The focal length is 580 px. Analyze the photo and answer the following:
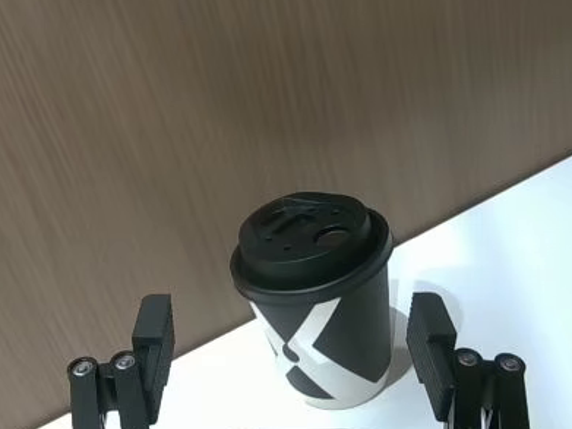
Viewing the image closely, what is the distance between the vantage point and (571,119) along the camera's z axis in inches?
20.53

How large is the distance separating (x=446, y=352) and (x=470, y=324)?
0.747 feet

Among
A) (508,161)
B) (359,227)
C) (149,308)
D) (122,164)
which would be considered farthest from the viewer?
(508,161)

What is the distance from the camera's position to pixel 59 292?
36.6 centimetres

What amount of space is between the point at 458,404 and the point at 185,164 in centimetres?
26.5

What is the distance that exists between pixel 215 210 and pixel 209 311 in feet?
0.252

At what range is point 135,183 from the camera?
365 millimetres

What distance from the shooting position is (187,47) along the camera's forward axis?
0.351 meters

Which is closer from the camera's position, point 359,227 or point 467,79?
point 359,227

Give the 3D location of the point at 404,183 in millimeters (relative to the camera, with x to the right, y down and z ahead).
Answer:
(94, -25, 461)

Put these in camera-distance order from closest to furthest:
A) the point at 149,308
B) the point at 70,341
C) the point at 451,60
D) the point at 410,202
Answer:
the point at 149,308 → the point at 70,341 → the point at 451,60 → the point at 410,202

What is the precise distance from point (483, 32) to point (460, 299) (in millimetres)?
208

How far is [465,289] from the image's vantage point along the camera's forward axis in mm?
406

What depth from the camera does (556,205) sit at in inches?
18.38

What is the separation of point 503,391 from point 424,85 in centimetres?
32.9

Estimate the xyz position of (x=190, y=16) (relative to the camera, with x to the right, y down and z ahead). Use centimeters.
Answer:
(-5.8, -12.0, 34.5)

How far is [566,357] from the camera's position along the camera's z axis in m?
0.331

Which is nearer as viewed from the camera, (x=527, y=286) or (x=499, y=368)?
(x=499, y=368)

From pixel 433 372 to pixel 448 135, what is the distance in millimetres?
336

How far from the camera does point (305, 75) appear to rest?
39.2 cm

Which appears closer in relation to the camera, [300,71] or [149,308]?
[149,308]

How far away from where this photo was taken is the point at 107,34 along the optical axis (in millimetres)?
328

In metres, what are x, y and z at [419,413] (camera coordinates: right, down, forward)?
(0.073, 0.110, 0.322)
